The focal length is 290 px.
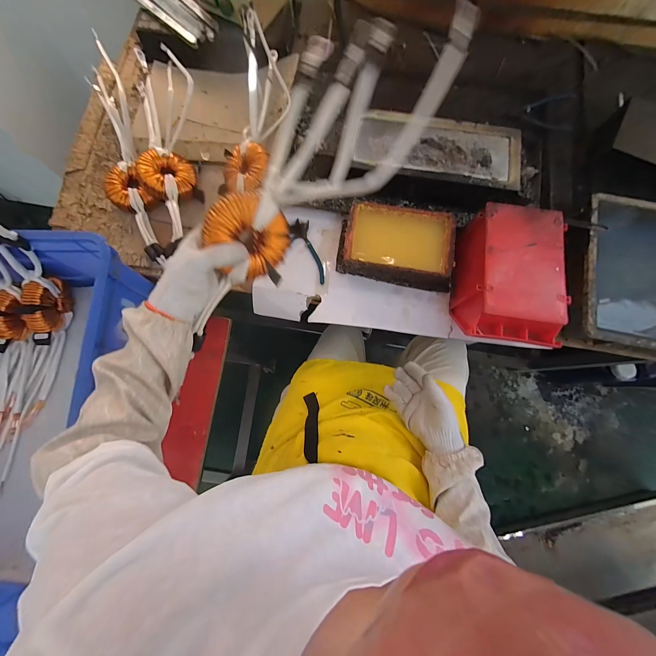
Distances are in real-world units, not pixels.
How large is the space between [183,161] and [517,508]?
67.89 inches

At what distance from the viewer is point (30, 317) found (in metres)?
0.548

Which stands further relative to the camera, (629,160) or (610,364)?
(610,364)

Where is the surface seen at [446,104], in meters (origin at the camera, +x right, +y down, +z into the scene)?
(0.287, -0.542, 0.694)

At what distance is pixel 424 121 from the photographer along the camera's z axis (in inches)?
11.69

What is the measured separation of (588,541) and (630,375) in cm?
64.7

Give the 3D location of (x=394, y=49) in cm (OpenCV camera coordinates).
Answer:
(16.8, -70.4, 72.2)

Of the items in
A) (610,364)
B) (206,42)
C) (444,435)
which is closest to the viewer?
(444,435)

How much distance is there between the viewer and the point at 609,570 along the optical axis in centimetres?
108.9

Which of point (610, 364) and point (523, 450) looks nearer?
point (610, 364)

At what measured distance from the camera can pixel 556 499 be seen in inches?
48.88

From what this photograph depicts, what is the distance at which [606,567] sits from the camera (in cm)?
109.0

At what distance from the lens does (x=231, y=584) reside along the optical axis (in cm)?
16.7

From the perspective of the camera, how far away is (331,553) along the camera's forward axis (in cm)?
21.6

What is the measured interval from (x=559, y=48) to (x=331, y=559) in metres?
1.178

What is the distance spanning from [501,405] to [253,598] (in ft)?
4.706

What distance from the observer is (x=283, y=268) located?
59.3 centimetres

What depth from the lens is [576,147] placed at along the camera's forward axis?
0.701 meters

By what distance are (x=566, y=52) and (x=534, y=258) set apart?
0.679 meters

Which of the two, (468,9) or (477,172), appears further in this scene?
(477,172)

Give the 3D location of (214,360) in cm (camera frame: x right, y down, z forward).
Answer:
(-24.9, 7.1, 62.9)

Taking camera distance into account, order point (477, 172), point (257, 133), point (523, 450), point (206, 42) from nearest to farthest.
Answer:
point (477, 172) < point (257, 133) < point (206, 42) < point (523, 450)

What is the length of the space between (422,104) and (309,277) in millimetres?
347
